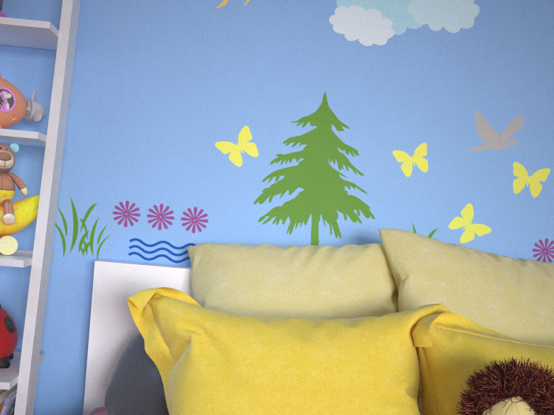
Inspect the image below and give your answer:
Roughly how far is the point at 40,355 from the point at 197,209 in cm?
59

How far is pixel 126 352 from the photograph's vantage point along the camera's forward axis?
1495 mm

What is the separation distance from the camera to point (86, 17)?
1756mm

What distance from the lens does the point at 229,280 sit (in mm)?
1534

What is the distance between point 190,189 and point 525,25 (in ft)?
3.49

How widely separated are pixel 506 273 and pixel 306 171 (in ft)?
1.97

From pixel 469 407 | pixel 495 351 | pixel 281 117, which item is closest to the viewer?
pixel 469 407

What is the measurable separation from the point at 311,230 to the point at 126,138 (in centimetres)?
59

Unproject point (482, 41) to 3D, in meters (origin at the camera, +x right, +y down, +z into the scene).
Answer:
(0.58, -0.47, 1.85)

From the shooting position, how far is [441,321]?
4.26ft

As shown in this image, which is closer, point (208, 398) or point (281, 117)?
point (208, 398)

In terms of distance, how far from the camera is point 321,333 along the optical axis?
1.20 meters

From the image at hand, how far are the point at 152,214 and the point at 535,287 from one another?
1024 millimetres

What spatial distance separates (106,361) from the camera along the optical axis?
168 cm

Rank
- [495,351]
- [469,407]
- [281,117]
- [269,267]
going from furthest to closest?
[281,117]
[269,267]
[495,351]
[469,407]

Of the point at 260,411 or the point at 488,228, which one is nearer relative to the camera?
the point at 260,411

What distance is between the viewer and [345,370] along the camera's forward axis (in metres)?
1.15

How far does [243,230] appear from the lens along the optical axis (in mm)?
1793

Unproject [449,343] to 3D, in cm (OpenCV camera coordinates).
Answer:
(34, 27, 123)

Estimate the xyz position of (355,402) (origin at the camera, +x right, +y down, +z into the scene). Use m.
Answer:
(0.14, 0.35, 1.13)

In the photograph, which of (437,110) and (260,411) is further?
(437,110)

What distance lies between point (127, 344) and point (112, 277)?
187 mm

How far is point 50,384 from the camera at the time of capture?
175 cm
